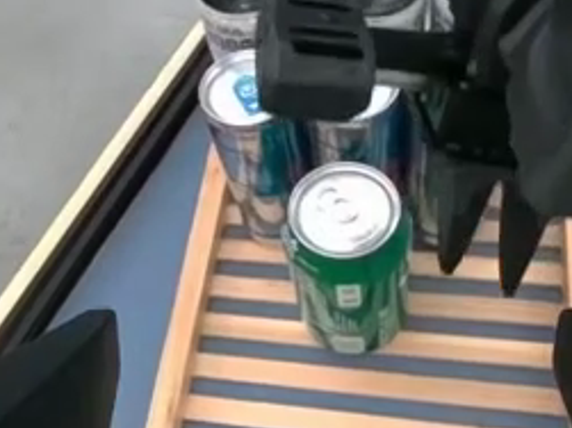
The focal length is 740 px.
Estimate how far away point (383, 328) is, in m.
0.42
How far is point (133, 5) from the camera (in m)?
1.88
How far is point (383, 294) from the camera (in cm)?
38.7
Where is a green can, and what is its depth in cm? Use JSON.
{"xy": [347, 260], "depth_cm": 35.0}
